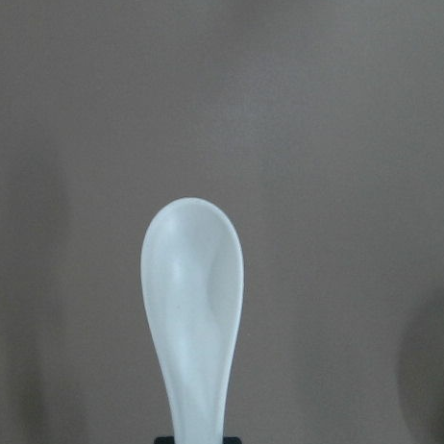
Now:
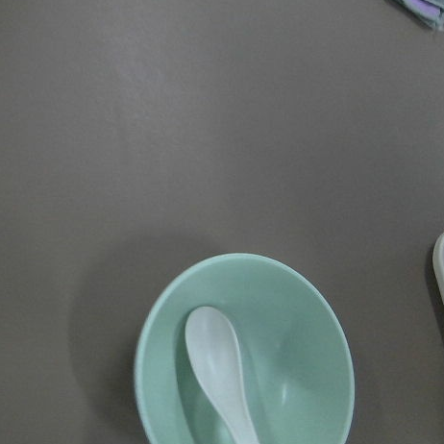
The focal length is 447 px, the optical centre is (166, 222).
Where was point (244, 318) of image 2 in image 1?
out of view
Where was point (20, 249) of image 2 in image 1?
[352, 304]
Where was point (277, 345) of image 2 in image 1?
out of view
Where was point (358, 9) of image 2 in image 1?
out of view
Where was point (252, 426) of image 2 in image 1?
out of view
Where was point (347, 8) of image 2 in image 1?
out of view
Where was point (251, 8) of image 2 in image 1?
out of view
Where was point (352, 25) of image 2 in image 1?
out of view
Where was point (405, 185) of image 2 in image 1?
out of view
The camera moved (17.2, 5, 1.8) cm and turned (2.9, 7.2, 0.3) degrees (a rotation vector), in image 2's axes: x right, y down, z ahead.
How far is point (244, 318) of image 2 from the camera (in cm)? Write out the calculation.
In image 1: out of view, so can't triangulate
Depth ≈ 29.6 cm
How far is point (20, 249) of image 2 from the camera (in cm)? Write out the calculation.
In image 1: (352, 304)
Lens distortion: small
Without the rotation = (352, 304) rotated by (-2.9, -7.2, -0.3) degrees = (291, 323)
Disparity in x = 291 - 20 = 271 px
Pixels from centre = 291 - 166 = 125 px
Depth = (focal length · move right - pixels from centre · move ahead) / disparity = (447 · 17.2 - 125 · 1.8) / 271 = (7688.4 - 225) / 271 = 7463.4 / 271 = 27.5 cm
